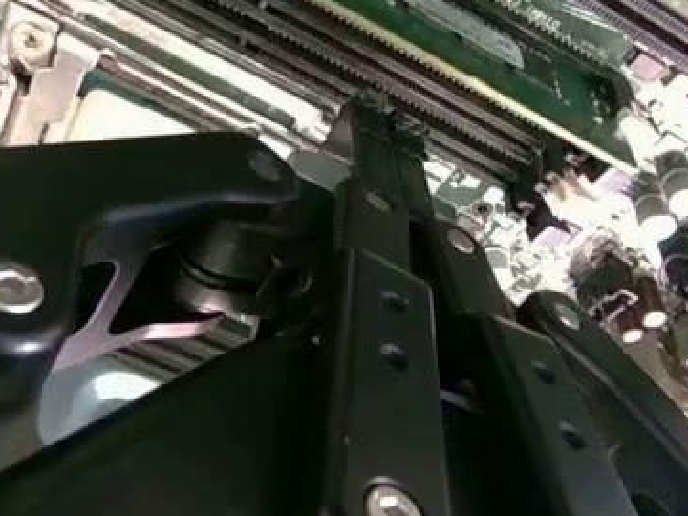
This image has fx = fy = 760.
The estimated depth of the spot at pixel [142, 438] from the camera is 0.07m.
Weighing the spot at pixel [639, 190] against the spot at pixel [402, 18] for camera distance, the nearer is the spot at pixel [402, 18].
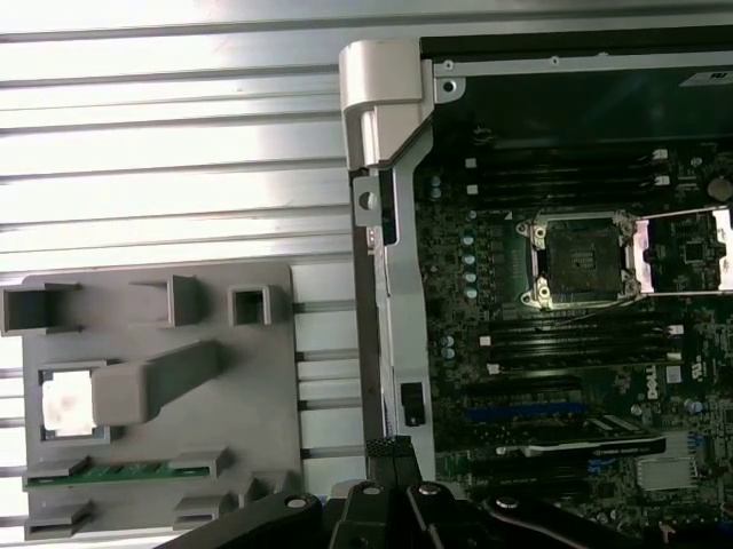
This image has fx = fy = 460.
The estimated depth of the spot at pixel [96, 302] from the camera is 0.37m.
Weighing the spot at pixel [410, 504] against the spot at pixel [590, 79] for camera distance, the nearer is the spot at pixel [410, 504].
